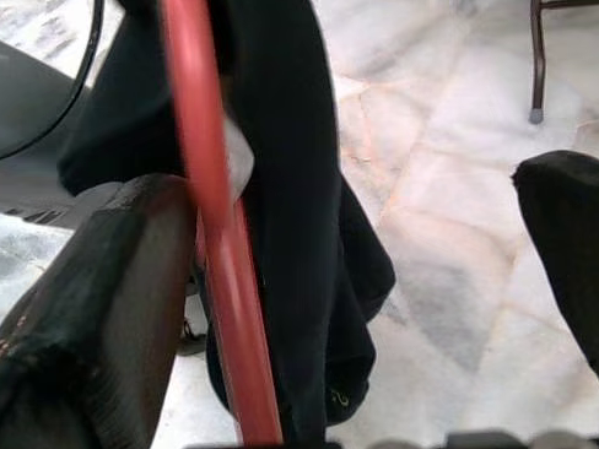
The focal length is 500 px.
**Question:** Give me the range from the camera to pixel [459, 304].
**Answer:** around 85.5 cm

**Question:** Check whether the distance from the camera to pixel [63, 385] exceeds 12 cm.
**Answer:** nope

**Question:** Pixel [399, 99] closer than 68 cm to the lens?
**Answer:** nope

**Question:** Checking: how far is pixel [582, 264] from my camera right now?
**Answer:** around 7.6 cm

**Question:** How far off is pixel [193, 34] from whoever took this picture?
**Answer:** around 9.8 cm

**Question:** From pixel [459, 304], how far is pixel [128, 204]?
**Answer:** around 84.9 cm

